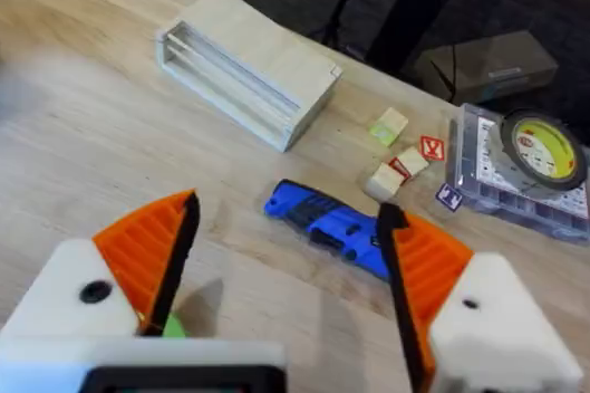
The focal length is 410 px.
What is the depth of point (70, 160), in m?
0.412
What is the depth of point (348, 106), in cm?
52.0
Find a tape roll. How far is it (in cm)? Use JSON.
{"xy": [538, 157], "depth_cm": 50.0}
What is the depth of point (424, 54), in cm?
180.0
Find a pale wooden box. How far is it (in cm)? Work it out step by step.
Pixel: (238, 58)
Edges: (215, 106), (272, 23)
Apparent size = √((272 − 215)² + (106 − 23)²) = 101 px
True size ≈ 11.8 cm
Depth = focal length × true size / apparent size = 410 × 11.8 / 101 = 47.9 cm
